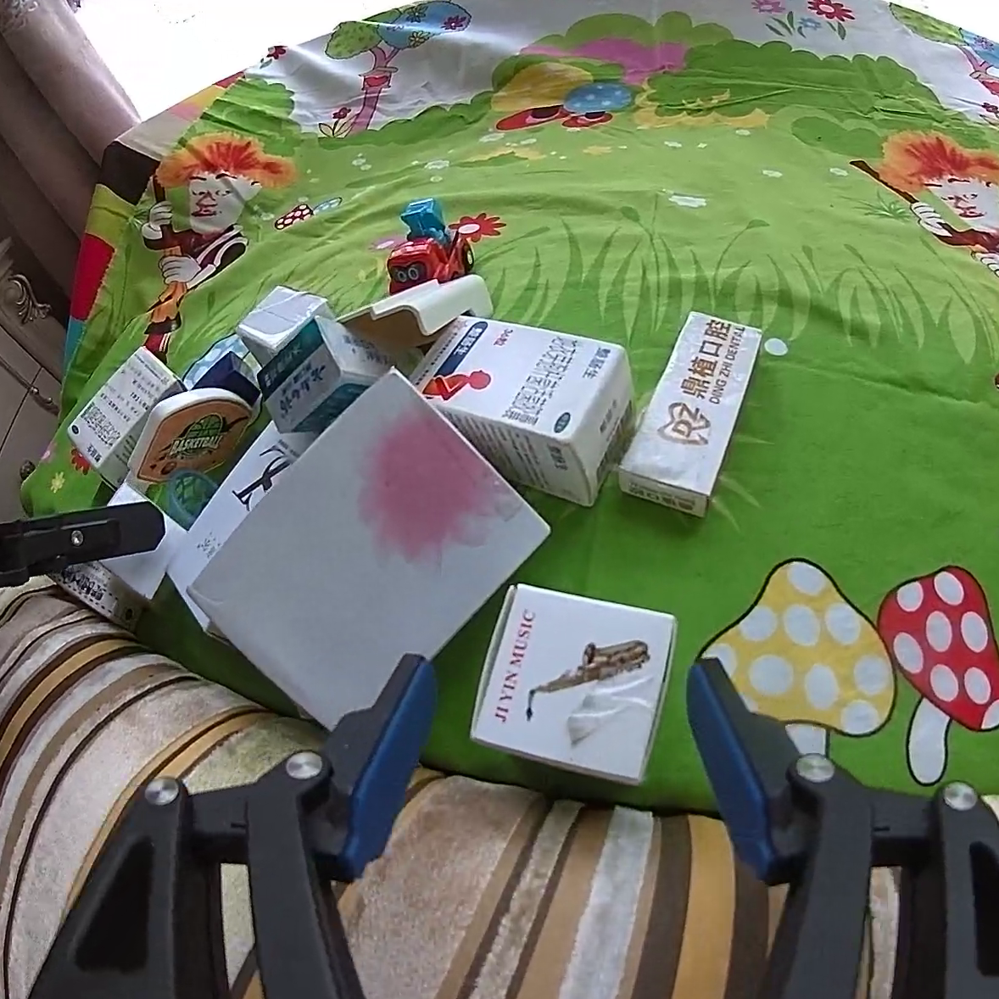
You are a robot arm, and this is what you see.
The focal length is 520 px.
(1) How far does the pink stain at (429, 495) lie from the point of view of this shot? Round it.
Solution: ~14 cm
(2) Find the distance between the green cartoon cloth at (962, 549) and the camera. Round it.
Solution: ~15 cm
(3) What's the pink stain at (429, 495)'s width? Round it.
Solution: ~4 cm
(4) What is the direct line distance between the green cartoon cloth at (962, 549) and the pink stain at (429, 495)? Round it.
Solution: ~18 cm
